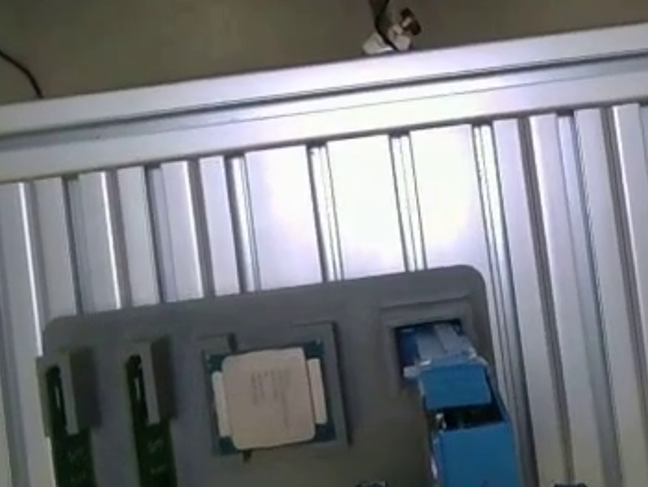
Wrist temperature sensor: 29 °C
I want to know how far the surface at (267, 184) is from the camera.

The surface at (267, 184) sits about 34.8 cm away.

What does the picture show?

A grey holder with a processor chip, two green circuit boards and a blue part sits on a grooved silver metal surface.

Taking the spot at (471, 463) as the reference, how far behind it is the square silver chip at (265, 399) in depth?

The square silver chip at (265, 399) is farther by 14.7 cm.

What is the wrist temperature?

The wrist temperature reads 29 °C.

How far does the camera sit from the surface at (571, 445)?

Roughly 32.8 cm.

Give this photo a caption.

A grey tray holding computer parts rests on a ribbed metal surface.

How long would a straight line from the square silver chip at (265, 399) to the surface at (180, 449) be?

I get 5.2 cm.

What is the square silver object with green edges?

It is a computer processor chip.

